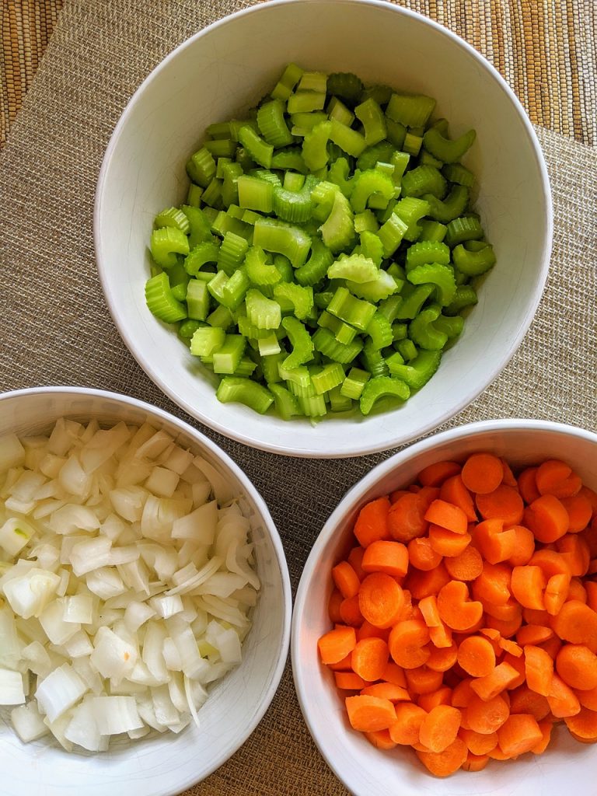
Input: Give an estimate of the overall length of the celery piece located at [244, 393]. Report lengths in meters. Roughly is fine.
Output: 0.02
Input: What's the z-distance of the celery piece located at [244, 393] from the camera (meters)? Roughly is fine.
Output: 0.45
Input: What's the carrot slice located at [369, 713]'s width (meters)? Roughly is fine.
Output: 0.02
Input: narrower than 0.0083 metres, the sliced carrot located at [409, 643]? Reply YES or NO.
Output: NO.
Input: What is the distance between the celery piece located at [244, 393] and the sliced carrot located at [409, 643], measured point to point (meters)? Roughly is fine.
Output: 0.12
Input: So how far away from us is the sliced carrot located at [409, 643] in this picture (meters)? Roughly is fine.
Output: 0.44
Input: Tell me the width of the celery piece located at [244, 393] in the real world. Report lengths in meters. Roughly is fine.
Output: 0.01
